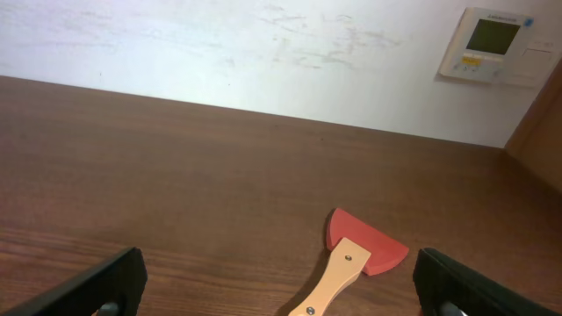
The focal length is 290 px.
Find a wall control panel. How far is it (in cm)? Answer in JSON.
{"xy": [492, 44], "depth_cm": 54.4}
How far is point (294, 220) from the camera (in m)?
0.357
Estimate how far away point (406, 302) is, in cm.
28.3
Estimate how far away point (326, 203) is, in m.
0.396
